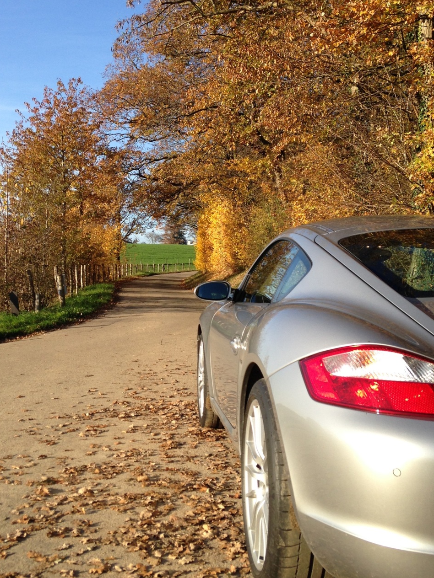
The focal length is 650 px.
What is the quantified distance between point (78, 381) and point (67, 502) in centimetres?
434

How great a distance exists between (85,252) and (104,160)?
5.88 m

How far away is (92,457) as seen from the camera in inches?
193

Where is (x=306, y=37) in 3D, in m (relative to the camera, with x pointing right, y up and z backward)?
(1.92, 5.36, -13.59)

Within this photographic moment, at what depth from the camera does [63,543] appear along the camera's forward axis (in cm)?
337

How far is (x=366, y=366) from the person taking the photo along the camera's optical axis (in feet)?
7.07

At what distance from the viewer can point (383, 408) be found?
2.07m

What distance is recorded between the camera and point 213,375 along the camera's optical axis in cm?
478

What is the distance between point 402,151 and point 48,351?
6.91 meters

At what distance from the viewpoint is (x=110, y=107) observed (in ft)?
93.8

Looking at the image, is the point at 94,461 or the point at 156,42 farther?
the point at 156,42

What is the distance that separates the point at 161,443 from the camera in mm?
5295

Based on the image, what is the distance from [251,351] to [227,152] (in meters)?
21.9

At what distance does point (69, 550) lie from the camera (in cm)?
329

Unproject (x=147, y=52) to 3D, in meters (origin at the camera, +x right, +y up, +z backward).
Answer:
(-2.73, 9.24, -24.84)

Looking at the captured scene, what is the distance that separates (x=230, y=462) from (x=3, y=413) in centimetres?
273

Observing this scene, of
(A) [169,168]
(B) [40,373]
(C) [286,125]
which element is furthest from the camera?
(A) [169,168]

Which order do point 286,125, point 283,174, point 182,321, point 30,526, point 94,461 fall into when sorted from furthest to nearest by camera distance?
point 283,174, point 182,321, point 286,125, point 94,461, point 30,526

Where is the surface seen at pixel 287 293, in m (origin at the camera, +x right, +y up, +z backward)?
(0.35, -0.02, -3.21)

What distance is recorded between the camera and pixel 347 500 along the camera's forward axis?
83.5 inches

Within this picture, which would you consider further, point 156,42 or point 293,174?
point 156,42

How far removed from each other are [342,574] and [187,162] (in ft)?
78.5

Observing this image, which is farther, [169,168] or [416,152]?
[169,168]
